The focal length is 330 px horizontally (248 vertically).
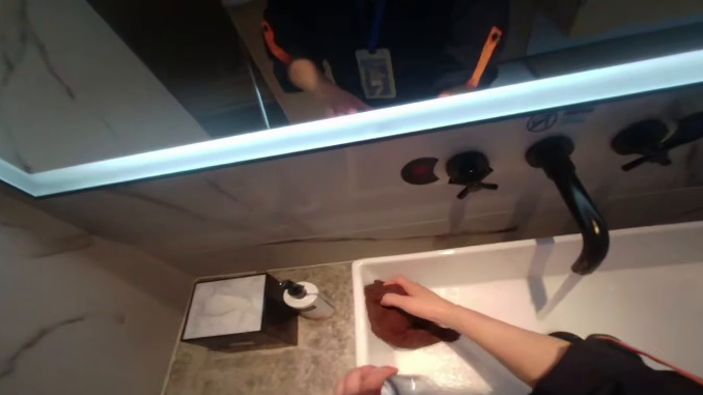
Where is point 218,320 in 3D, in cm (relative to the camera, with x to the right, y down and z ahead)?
(-22.3, 26.8, 51.3)

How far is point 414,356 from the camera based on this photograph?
0.464m

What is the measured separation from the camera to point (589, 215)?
1.159 feet

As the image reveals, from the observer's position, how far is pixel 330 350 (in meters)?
0.549

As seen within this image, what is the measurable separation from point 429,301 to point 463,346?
173 millimetres

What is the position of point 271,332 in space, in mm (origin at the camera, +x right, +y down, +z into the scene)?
(-165, 356, 612)

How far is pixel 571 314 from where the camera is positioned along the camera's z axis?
486 mm

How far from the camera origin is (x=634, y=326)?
45.3cm

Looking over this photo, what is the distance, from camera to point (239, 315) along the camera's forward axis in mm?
510

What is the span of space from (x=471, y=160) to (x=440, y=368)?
40.9 cm

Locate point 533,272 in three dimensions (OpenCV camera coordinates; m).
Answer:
(0.304, 0.162, 0.518)

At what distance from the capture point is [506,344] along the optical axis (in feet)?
0.991

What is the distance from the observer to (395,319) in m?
0.457

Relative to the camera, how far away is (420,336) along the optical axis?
460 millimetres

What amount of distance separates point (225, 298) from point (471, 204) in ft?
1.534
